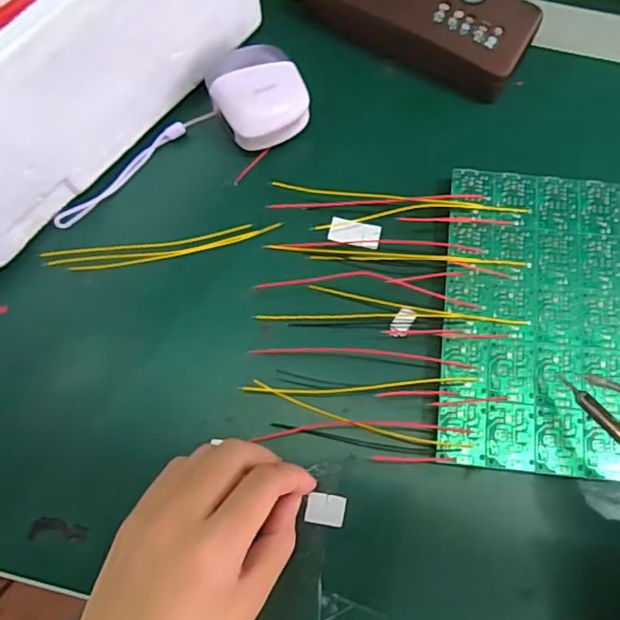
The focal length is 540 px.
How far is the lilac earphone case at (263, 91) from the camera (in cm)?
33.7
